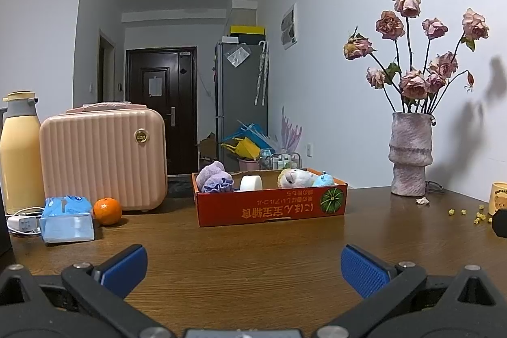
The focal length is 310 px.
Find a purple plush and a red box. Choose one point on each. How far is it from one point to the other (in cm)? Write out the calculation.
Purple plush: pixel (216, 167), depth ≈ 65.5 cm
Red box: pixel (270, 204), depth ≈ 61.1 cm
Gap in the image plane ≈ 13.6 cm
Depth gap = 65.5 − 61.1 = 4.4 cm
Straight-line distance = √(gap in the image plane² + depth gap²) = √(13.6² + 4.4²) = 14.3 cm
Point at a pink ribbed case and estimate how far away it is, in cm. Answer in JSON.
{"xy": [103, 149], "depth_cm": 62.1}
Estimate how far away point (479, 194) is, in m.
0.724
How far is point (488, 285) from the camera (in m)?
0.071
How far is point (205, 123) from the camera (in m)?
4.944
